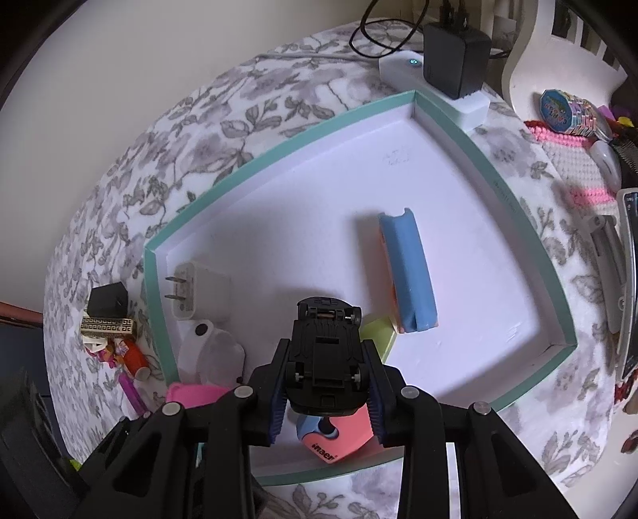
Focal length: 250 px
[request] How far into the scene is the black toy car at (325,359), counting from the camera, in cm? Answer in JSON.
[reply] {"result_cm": 10.2}
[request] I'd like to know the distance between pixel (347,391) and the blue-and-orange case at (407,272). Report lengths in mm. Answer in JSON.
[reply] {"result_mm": 63}
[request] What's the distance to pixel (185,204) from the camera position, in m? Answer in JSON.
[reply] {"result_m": 0.226}
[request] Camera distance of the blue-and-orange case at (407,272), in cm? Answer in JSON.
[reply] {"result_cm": 11.6}
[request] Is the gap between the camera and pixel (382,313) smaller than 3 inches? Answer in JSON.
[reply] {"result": false}
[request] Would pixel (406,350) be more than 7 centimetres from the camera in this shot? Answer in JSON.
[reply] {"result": true}
